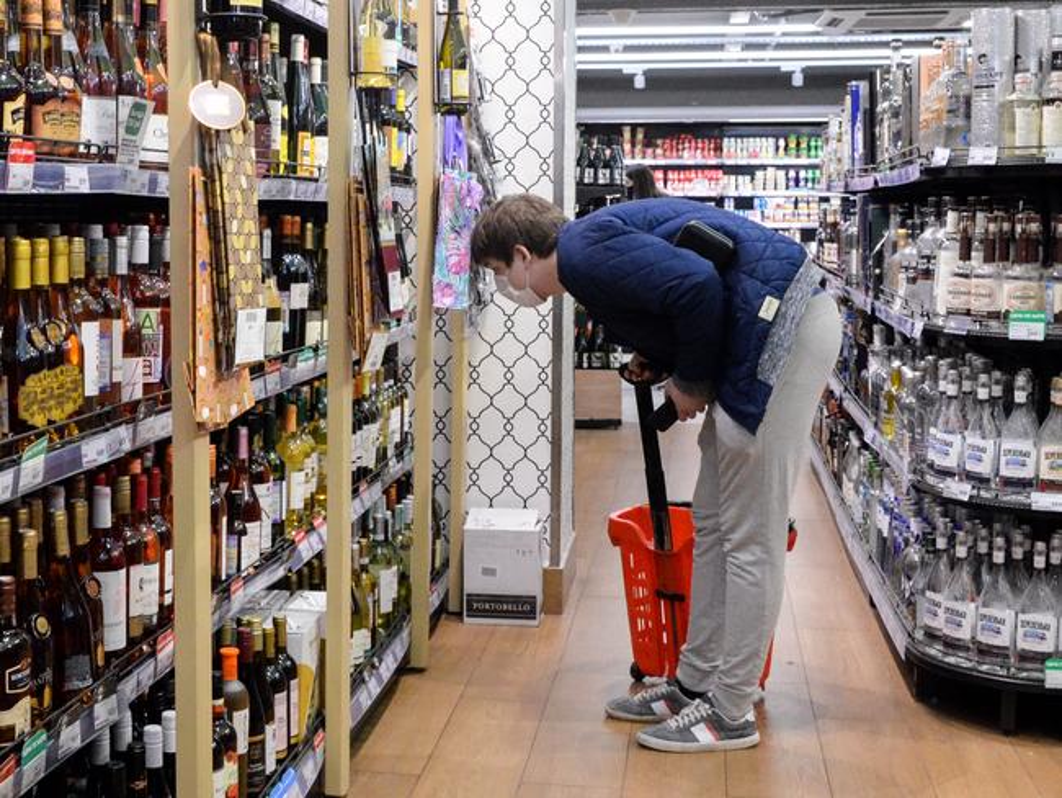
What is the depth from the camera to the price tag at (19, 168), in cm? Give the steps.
Edge pixels: (22, 138), (19, 192)
True size parallel to the image plane ≈ 7.8 cm
Size in the image = √((22 - 19)² + (192 - 138)²) = 54 px
Focal length ≈ 1360 px
Distance = focal length · true size / size in the image = 1360 · 7.8 / 54 = 196.4 cm
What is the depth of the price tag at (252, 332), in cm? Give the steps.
Edge pixels: (251, 308), (249, 364)
True size parallel to the image plane ≈ 10.3 cm
Size in the image = √((251 - 249)² + (364 - 308)²) = 56 px
Distance = focal length · true size / size in the image = 1360 · 10.3 / 56 = 250.1 cm
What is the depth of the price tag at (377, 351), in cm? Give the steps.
Edge pixels: (383, 329), (369, 373)
True size parallel to the image plane ≈ 11.5 cm
Size in the image = √((383 - 369)² + (373 - 329)²) = 46 px
Distance = focal length · true size / size in the image = 1360 · 11.5 / 46 = 340.0 cm
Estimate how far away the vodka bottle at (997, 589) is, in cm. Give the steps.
Edge pixels: (999, 535), (995, 656)
True size parallel to the image plane ≈ 35.2 cm
Size in the image = √((999 - 995)² + (656 - 535)²) = 121 px
Distance = focal length · true size / size in the image = 1360 · 35.2 / 121 = 395.6 cm
